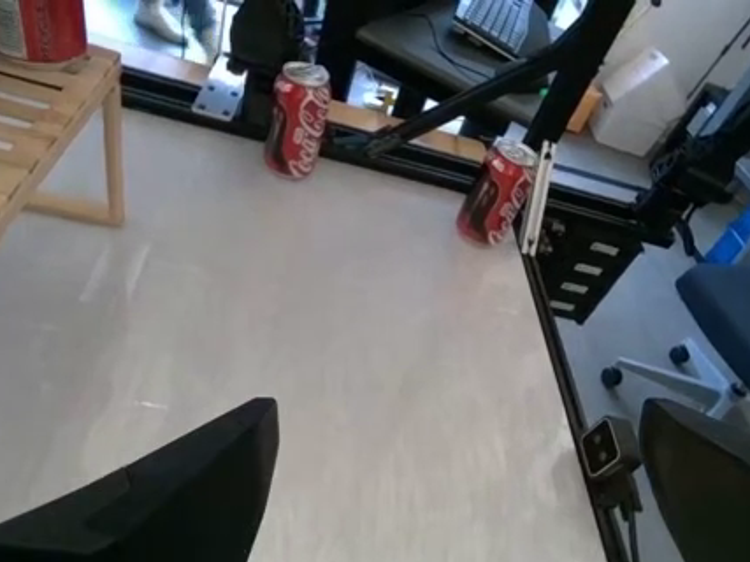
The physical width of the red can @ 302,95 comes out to 5.9 centimetres.
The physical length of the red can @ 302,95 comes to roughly 12.8 centimetres.
